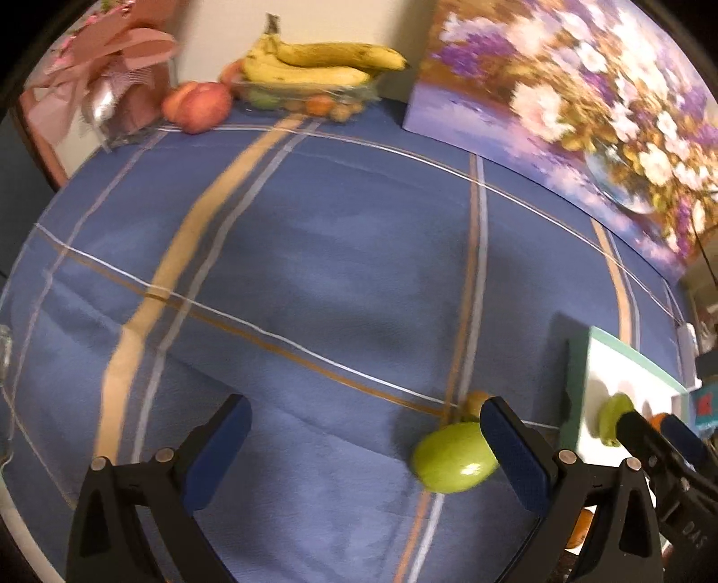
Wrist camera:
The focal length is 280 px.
Operator: What's the z-distance of the green fruit near <453, 457> from the camera?
Robot: 12.1 cm
Operator: How far is the green fruit near <453, 457> to the peach near <197, 107>?
Robot: 42.0 cm
Operator: How much distance lies between the spot at <545, 457> and the spot at <330, 136>, point to point?
Robot: 32.5 cm
Operator: I want to know how far the spot at <445, 211> is from the camera.
Robot: 22.4 cm
Operator: Estimate, in the real 3D scene, the distance from the spot at <574, 382> to the spot at <505, 425>.
Robot: 13.9 cm
Operator: Check whether the distance from the camera to the spot at <330, 136> is below 61 cm. (yes/no)
Robot: Yes
Operator: distance camera the peach near <197, 107>
Robot: 21.7 cm
